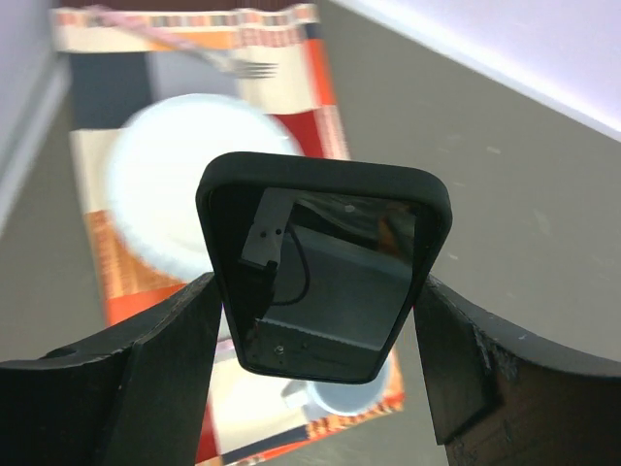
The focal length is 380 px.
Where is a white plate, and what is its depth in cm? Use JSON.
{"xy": [165, 148], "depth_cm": 40.3}
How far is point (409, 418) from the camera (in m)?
0.473
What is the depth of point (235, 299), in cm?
14.9
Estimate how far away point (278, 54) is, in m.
0.491
